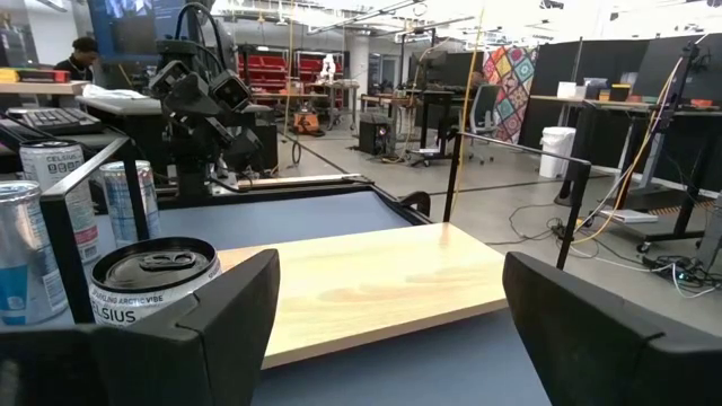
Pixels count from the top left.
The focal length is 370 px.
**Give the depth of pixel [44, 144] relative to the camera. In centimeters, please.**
42.6 cm

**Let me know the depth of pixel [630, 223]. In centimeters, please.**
289.5 cm

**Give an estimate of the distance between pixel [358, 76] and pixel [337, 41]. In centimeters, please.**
47.6 cm

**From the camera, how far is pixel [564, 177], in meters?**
3.980 m

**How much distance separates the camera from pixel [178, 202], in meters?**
0.719 m

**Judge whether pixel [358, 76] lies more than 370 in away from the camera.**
No

